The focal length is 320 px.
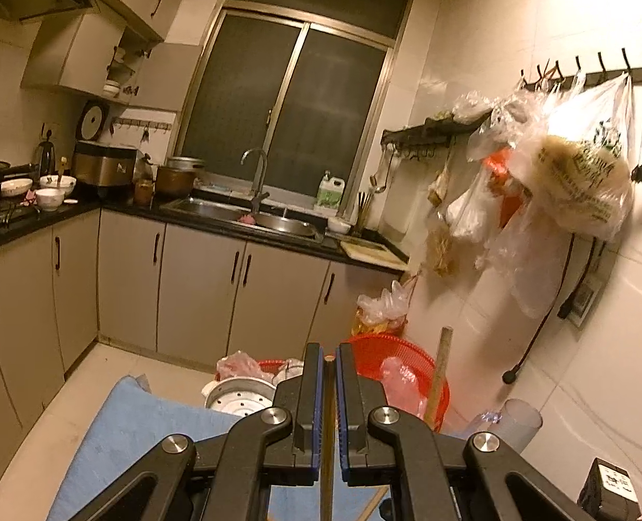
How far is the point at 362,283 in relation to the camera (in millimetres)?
1419

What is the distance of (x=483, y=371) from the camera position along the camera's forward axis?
74.7 cm

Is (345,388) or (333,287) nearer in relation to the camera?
(345,388)

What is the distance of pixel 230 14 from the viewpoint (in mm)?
1515

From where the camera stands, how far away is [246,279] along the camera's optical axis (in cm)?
136.7

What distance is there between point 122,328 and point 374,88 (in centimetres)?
199.6

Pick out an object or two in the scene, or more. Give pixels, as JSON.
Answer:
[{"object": "chopstick", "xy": [326, 474]}]

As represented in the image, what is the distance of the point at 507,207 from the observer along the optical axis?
72.2 centimetres

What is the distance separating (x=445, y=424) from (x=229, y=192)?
1.604 meters

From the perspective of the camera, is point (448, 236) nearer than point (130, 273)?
Yes

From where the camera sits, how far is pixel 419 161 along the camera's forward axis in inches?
57.52

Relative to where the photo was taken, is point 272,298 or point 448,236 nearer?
point 448,236

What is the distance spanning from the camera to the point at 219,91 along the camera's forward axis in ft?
5.508

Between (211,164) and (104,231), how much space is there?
2.650 ft

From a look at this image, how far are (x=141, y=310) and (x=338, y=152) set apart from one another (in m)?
1.428

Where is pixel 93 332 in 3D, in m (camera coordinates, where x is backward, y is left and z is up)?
(-1.316, 1.183, -0.363)

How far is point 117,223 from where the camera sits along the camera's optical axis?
1.219 m

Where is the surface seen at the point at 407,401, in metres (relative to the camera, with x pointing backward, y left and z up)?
(-0.713, -0.213, -0.348)
